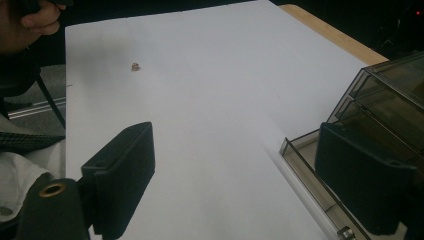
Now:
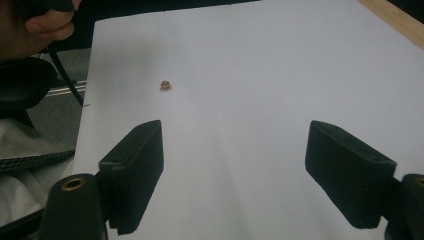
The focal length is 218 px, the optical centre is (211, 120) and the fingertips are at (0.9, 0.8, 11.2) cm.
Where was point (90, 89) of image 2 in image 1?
[72, 74]
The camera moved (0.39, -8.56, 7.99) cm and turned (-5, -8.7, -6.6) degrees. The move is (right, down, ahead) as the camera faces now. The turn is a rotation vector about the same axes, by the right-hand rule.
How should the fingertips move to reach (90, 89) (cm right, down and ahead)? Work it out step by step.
In image 1: (72, 74)
Lens distortion: small
Corrected for the turn = (72, 74) rotated by (5, 8.7, 6.6) degrees = (119, 45)
Parallax in y = 45 - 89 = -44 px
Pixels from centre = 45 - 120 = -75 px
Depth = (focal length · move down - pixels from centre · move ahead) / parallax = (218 · (-8.56) - (-75) · 7.99) / (-44) = (-1866.08 - (-599.25)) / (-44) = -1266.83 / (-44) = 28.8 cm
Right of the camera ≈ -16.1 cm
Down from the camera ≈ -4.2 cm
From the fingertips = (right, down, depth) - fingertips = (-16.1, -4.2, 28.8) - (0.9, 0.8, 11.2) = (-17.0, -5.0, 17.6) cm
If I closed now, would that point be between the fingertips? no
